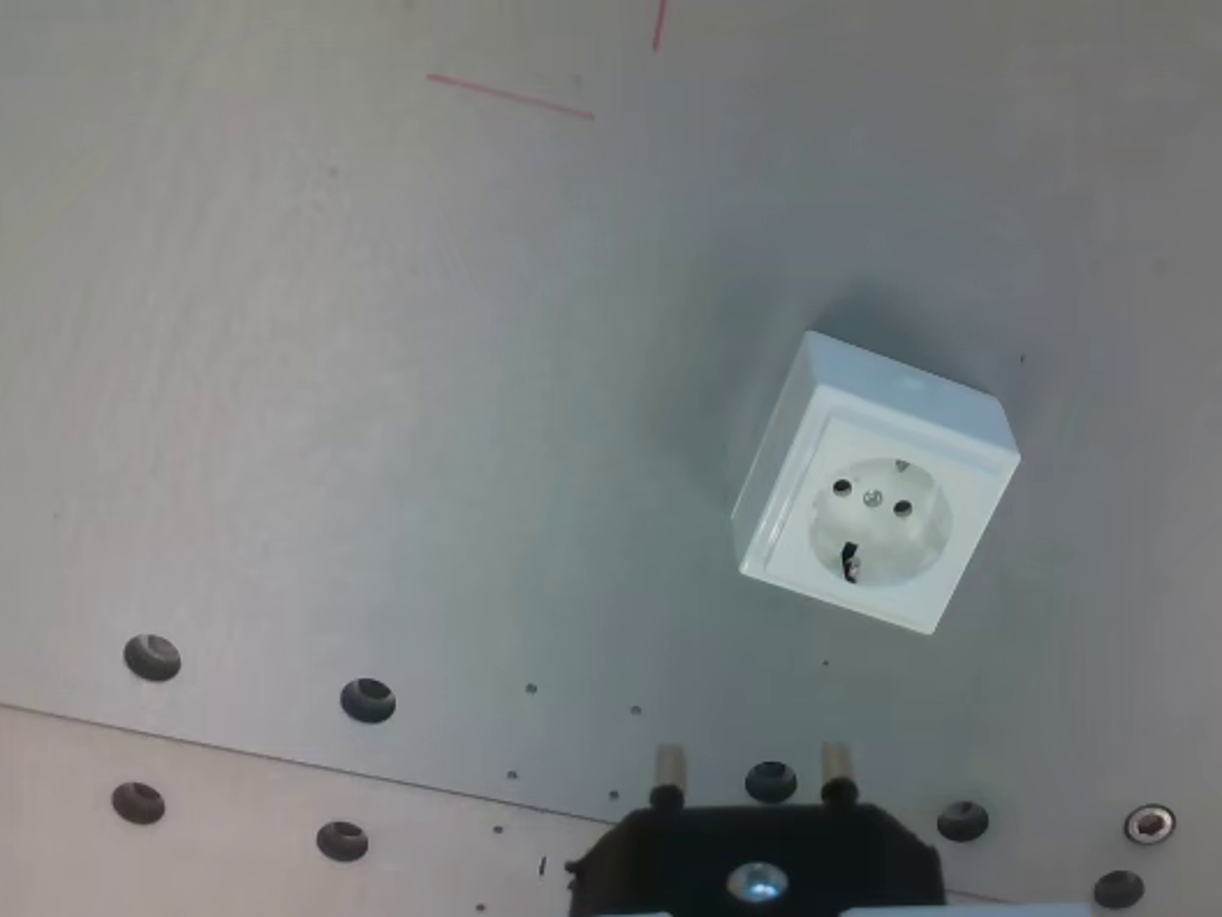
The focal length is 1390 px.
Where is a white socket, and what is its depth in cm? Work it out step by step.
Pixel: (887, 461)
Opposite edges: (833, 603), (917, 370)
Size in the image = √((917 - 833)² + (603 - 370)²) = 248 px
Physical size ≈ 7.3 cm
Depth = focal length × physical size / size in the image = 1390 × 7.3 / 248 = 40.9 cm
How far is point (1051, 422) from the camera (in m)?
0.427
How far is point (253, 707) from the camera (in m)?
0.472
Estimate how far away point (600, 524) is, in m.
0.442
